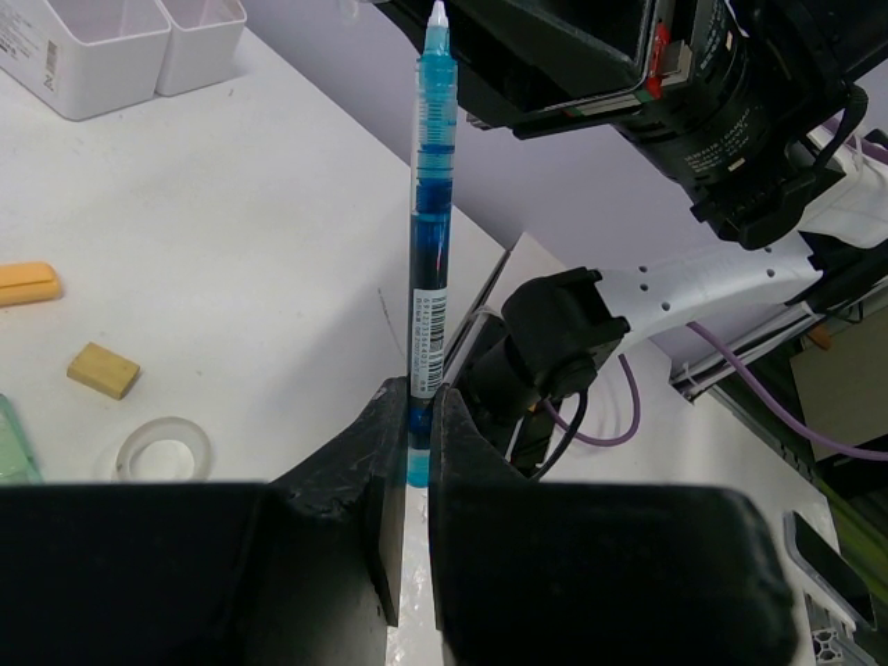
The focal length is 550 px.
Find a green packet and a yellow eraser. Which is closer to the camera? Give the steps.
Green packet: at (17, 458), depth ≈ 27.4 cm
Yellow eraser: at (103, 371), depth ≈ 32.2 cm
Comparison: 27.4 < 32.2
Closer to the camera: green packet
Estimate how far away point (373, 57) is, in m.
0.648
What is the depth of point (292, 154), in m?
0.553
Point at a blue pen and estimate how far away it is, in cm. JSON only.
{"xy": [436, 68], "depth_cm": 11.1}
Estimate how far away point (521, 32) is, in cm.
13.2
